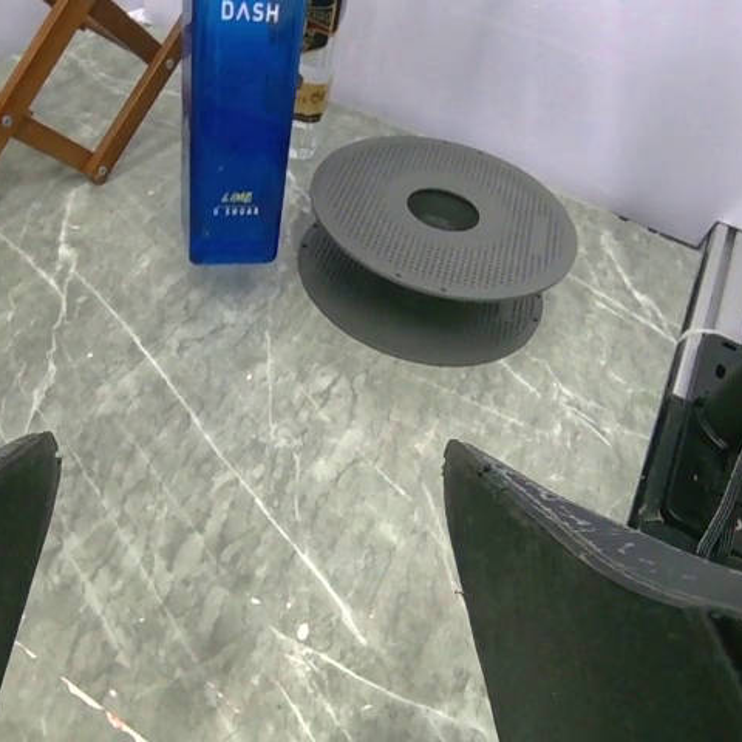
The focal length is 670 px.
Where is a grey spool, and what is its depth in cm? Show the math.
Position in the image: (439, 243)
Opposite edges: (315, 213), (546, 290)
Span in the image = sqrt((546 - 315)**2 + (290 - 213)**2) = 243 px
Real span ~ 16.5 cm
Distance from the camera = focal length * real span / span in the image = 670 * 16.5 / 243 = 45.5 cm
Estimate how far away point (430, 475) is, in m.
0.41
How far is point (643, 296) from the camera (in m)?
0.56
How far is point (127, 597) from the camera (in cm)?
34.3
